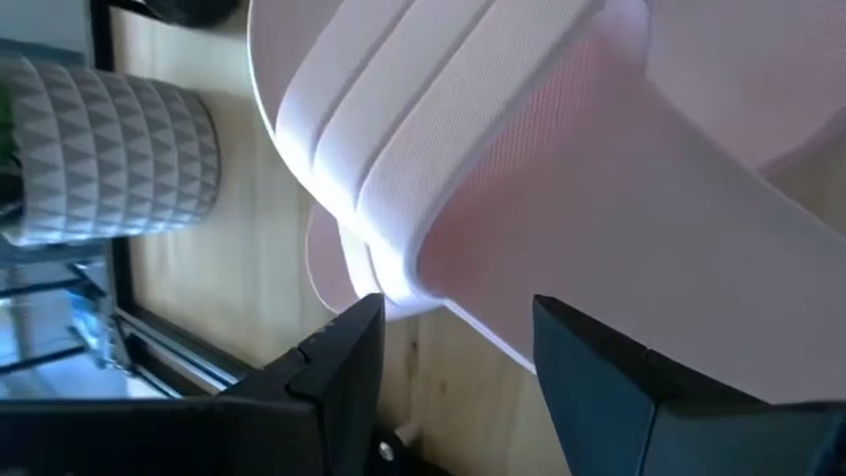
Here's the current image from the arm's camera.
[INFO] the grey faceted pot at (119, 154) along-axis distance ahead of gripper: 19.5 cm
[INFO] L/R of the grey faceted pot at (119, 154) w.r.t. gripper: left
